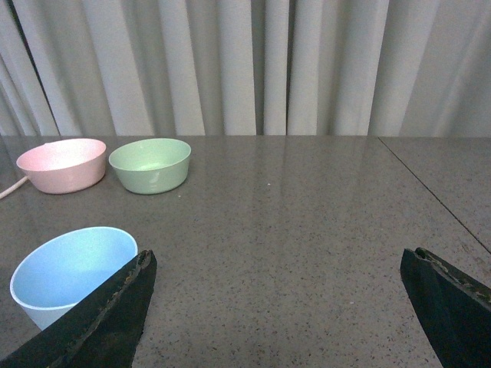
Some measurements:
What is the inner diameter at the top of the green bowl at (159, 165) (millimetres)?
roughly 115 mm
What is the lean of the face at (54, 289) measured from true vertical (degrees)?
roughly 14 degrees
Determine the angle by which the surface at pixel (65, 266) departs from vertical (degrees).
roughly 11 degrees
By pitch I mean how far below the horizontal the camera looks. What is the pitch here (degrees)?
roughly 29 degrees
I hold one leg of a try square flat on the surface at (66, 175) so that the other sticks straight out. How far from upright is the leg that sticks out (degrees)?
roughly 75 degrees
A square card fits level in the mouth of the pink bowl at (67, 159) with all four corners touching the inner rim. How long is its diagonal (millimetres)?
roughly 110 mm
